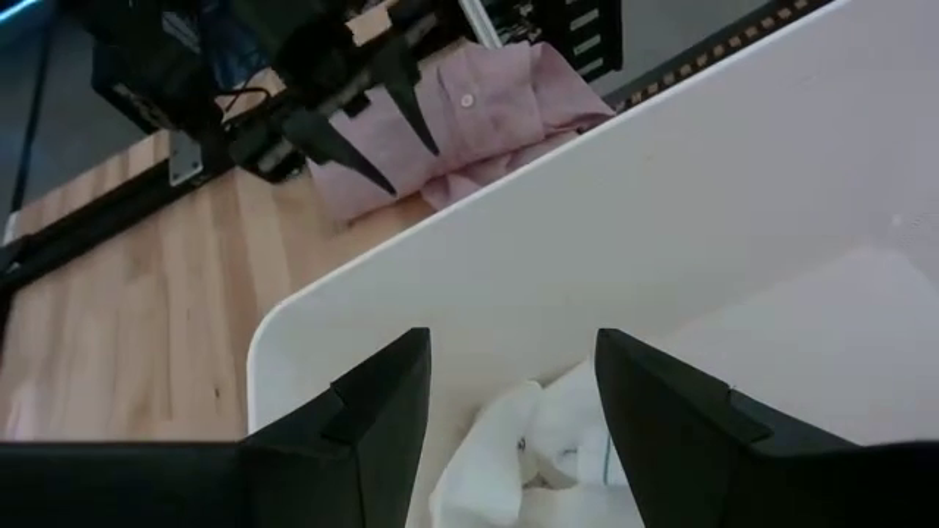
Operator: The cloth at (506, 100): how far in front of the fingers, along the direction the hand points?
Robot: The fingertips would come level with the cloth at (506, 100) after a forward move of 15.5 in.
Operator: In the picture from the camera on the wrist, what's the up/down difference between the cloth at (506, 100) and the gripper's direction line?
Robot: From the hand camera's perspective, the cloth at (506, 100) is offset from the gripper centerline by 2.1 in up.
